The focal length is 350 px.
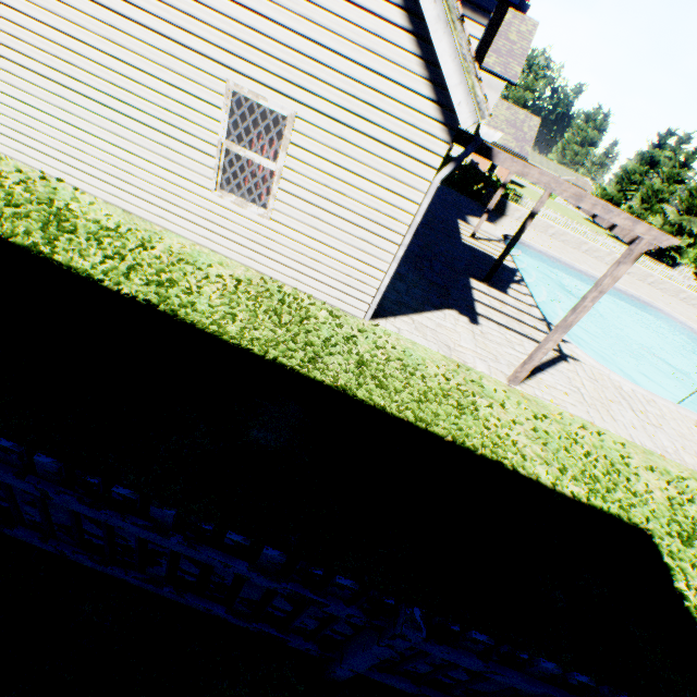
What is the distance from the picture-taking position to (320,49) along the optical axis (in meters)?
4.38

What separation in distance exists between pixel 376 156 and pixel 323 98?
0.99 metres

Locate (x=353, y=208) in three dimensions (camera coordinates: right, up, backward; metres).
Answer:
(0.08, 2.15, -5.35)

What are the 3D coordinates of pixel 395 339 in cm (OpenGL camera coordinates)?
(87, 17, -637)

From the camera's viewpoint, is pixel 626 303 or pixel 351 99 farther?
pixel 626 303

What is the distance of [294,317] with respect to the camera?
560 cm

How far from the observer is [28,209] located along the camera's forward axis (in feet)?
16.6

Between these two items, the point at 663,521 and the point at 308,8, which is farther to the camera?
the point at 663,521

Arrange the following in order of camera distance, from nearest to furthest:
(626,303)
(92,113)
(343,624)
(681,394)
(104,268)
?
(343,624) < (104,268) < (92,113) < (681,394) < (626,303)

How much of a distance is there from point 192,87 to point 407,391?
209 inches

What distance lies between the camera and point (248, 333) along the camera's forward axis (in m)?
4.93

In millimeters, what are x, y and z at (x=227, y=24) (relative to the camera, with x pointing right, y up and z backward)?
(-1543, 4118, -4430)

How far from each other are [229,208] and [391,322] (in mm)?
3475

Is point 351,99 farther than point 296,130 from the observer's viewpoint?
No

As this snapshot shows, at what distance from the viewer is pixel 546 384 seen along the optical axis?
23.6 ft

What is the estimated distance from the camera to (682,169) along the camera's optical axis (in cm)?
3806

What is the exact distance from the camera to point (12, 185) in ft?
18.0

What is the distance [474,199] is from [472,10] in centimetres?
2044

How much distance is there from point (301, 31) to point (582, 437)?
753cm

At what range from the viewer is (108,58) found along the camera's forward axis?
4.91 m

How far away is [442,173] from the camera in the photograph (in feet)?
16.0

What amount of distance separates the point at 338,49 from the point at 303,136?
1.07 meters

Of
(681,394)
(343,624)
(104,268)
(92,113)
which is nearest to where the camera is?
(343,624)
